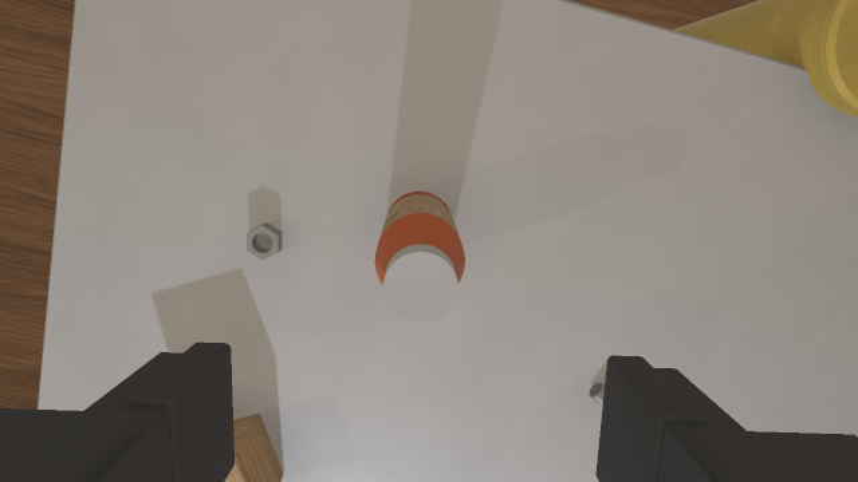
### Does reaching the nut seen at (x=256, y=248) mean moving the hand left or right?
left

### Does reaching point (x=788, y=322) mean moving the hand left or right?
right

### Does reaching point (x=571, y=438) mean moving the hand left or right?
right

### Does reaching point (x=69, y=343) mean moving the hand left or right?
left

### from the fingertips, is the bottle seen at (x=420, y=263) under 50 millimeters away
no

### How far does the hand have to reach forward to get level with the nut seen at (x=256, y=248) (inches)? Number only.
9.1

